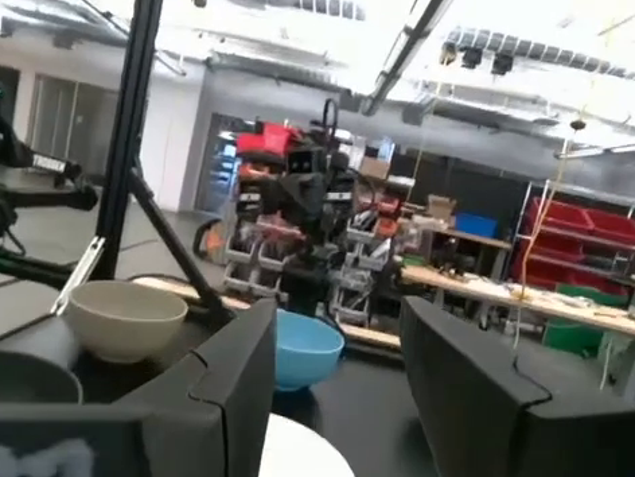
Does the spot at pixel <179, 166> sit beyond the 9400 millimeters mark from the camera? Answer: no
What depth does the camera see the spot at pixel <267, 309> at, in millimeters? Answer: Maybe 96 millimeters.
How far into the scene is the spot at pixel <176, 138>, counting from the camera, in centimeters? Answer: 526.1 centimeters or so.
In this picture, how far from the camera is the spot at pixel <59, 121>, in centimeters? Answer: I'd say 485.6 centimeters.
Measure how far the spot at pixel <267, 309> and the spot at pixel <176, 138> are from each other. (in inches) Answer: Looks like 219.9 inches.
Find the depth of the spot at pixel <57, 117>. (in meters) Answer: It's roughly 4.851 meters from the lens.
